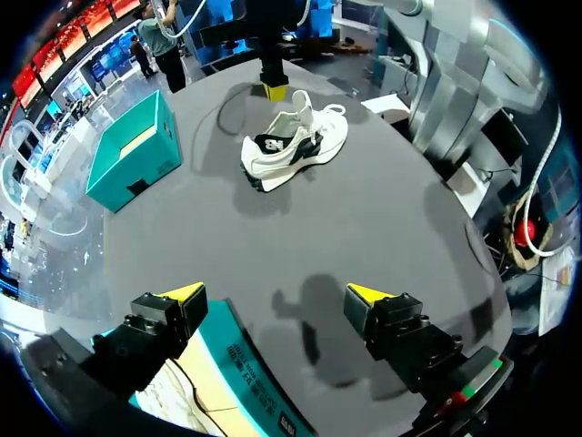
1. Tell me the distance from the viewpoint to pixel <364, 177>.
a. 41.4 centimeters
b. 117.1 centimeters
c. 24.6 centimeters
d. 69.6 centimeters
a
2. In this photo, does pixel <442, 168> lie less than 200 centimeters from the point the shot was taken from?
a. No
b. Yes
b
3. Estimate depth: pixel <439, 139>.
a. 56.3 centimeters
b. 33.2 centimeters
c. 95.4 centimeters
a
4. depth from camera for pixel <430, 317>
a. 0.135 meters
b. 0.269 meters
b
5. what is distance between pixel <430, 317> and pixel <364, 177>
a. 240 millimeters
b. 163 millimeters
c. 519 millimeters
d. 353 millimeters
d
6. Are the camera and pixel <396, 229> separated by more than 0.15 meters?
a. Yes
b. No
a
